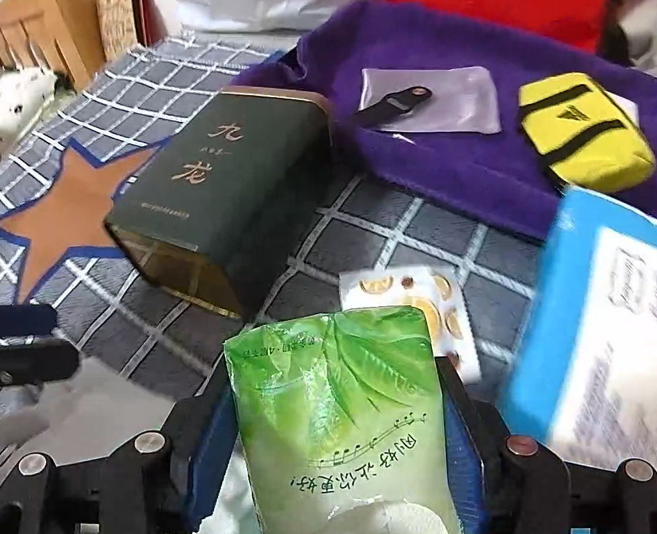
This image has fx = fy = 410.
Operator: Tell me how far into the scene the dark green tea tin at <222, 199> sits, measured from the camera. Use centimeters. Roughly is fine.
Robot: 18
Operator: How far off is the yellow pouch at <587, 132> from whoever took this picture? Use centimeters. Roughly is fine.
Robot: 20
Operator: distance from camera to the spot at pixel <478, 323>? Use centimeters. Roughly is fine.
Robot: 20
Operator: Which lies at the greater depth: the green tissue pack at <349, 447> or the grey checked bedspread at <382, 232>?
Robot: grey checked bedspread
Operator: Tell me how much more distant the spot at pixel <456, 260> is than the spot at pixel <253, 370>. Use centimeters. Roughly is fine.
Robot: 11
